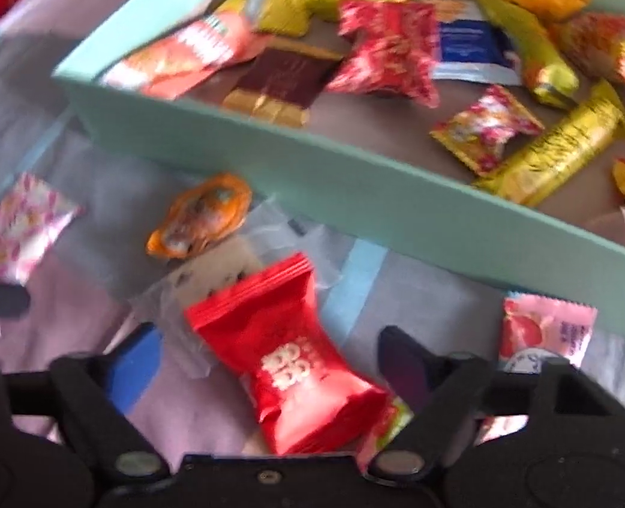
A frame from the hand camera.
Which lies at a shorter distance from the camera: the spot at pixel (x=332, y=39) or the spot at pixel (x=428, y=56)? the spot at pixel (x=428, y=56)
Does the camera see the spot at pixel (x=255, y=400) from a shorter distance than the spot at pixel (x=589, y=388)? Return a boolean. false
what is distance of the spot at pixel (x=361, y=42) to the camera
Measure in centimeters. 22.2 centimetres
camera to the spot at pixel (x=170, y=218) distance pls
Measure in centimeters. 19.4 centimetres
